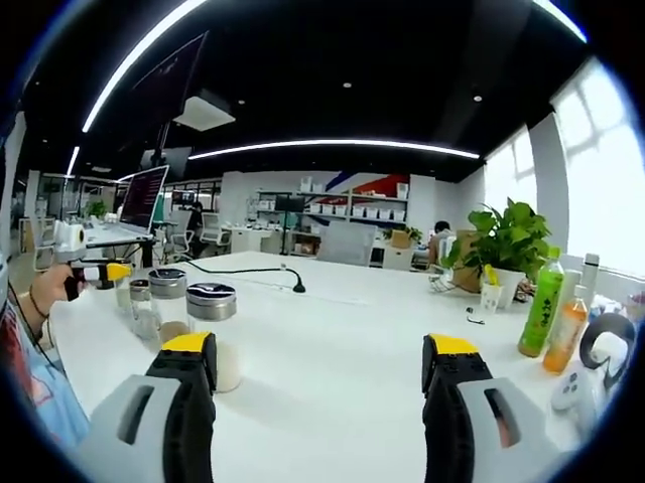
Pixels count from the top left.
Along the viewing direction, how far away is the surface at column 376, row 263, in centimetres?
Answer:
It's about 338.7 cm away.
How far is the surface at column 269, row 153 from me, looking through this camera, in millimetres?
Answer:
That's 4753 mm.
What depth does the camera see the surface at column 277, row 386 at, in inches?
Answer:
8.2 in from the camera.
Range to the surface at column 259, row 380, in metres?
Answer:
Depth: 0.213 m.
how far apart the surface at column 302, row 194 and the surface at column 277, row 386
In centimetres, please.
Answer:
522.9 cm or so.
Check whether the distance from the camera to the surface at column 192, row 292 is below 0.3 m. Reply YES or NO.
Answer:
YES
